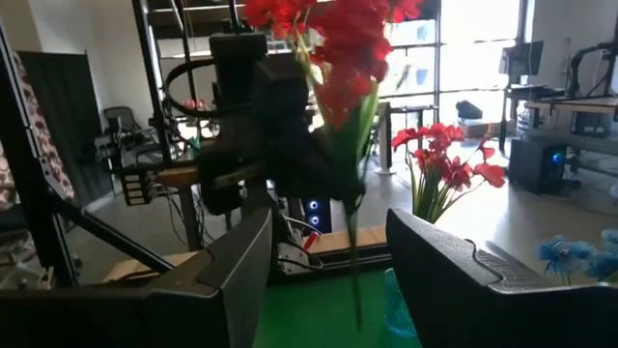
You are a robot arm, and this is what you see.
(1) how far is it the spot at (568, 153) to the spot at (535, 170)
(Unit: feet) Format: JSON
Solution: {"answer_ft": 1.3}
(2) how far is it the spot at (551, 217) to the spot at (608, 147)
(Unit: feet) Format: JSON
Solution: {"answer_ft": 2.6}
(3) how far is it the spot at (440, 68) to the spot at (94, 188)
(Unit: feet) Format: JSON
Solution: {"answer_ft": 15.4}
(4) Which would the camera see as farther away: the spot at (525, 216) or the spot at (440, 68)? Format: JSON
Solution: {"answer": "spot at (440, 68)"}
(5) For the spot at (568, 153) and the spot at (551, 217), how much farther from the camera is the first in feet? Format: JSON
Solution: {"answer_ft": 1.6}
(6) Which of the spot at (94, 188) and the spot at (608, 147) is the camera farther from? Format: JSON
Solution: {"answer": "spot at (94, 188)"}
(7) How far away does the spot at (535, 170) sit from the point where this was shot in feet? Format: JSON
Solution: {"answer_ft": 10.4}
